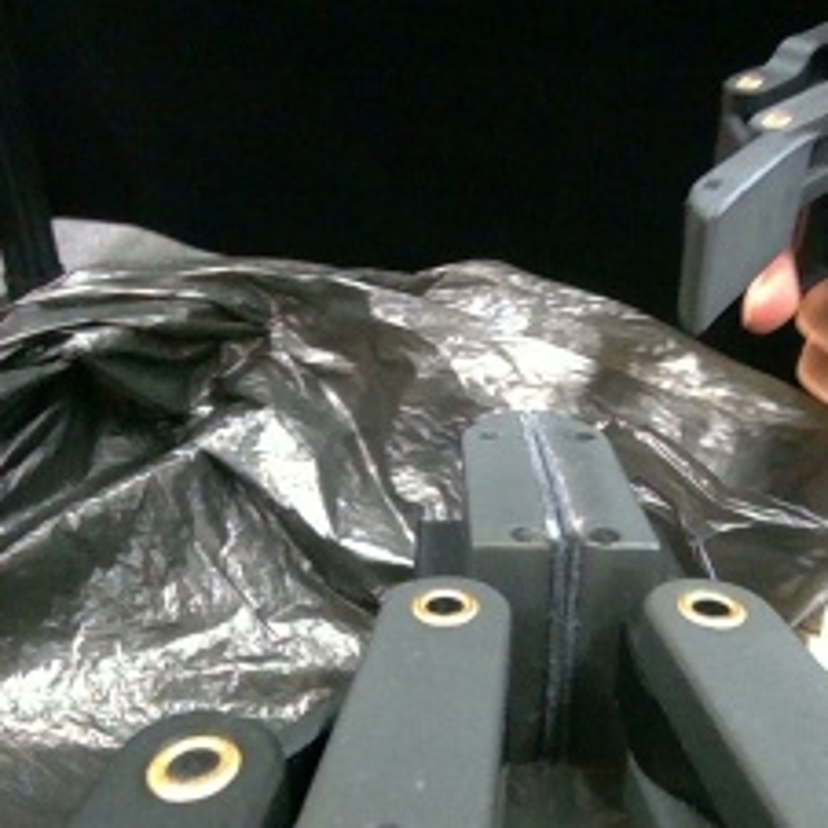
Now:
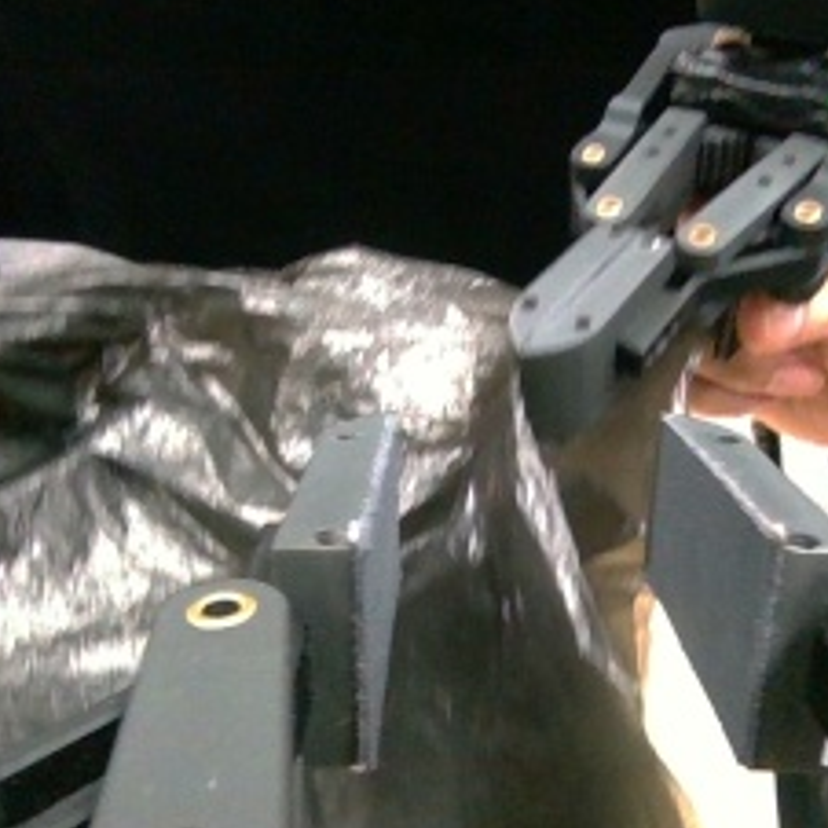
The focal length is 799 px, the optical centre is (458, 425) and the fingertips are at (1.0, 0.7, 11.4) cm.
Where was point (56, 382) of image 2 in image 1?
[172, 375]
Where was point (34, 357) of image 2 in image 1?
[153, 346]
